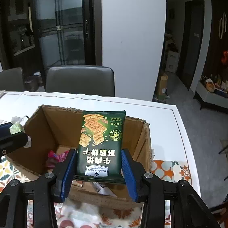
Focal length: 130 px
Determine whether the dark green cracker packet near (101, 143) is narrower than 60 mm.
Yes

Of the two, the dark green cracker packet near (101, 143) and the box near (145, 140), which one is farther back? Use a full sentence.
Between the dark green cracker packet near (101, 143) and the box near (145, 140), the one lying at greater depth is the box.

